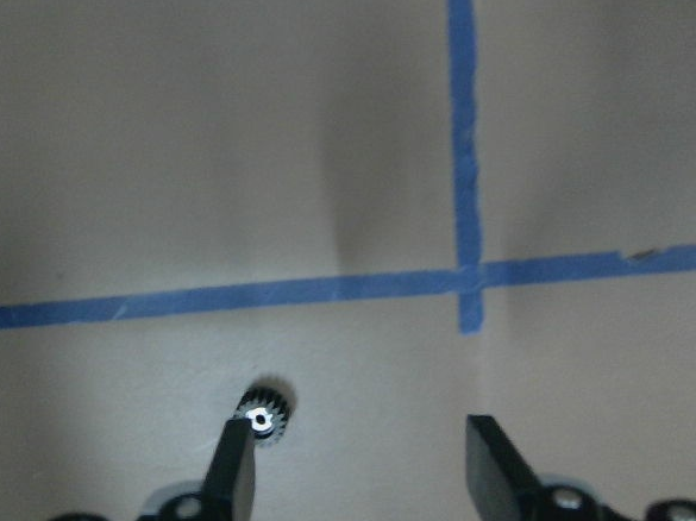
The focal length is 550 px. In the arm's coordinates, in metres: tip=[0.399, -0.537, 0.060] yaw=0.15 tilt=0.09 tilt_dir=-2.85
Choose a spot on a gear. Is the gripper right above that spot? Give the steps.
Gear: at (263, 406)
Spot straight below the gripper: (362, 368)
Gap right in the image ≈ -0.041 m
Gap up in the image ≈ -0.017 m
Image right, in the arm's axes = (cos(yaw), sin(yaw)) = (cos(0.15), sin(0.15)) = (0.989, 0.149)
Image up, in the arm's axes = (-sin(yaw), cos(yaw)) = (-0.149, 0.989)
Move = gap right × image right + gap up × image up = -0.041 × (0.989, 0.149) + (-0.017) × (-0.149, 0.989) = (-0.038, -0.023) m
New position = tip + move = (0.399, -0.537) + (-0.038, -0.023) = (0.361, -0.560) m
Length of the move = √((-0.038)² + (-0.023)²) = 0.044 m
Lined up (within 0.02 m)? 0.044 ≥ 0.02, so no
